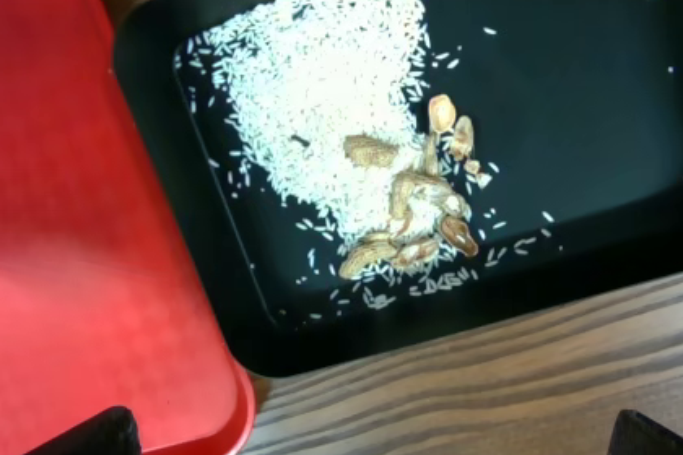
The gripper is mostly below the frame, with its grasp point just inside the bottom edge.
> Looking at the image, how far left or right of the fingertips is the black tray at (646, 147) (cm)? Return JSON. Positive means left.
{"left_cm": -13.3}
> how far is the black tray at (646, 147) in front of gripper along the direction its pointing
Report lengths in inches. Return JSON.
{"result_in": 7.2}
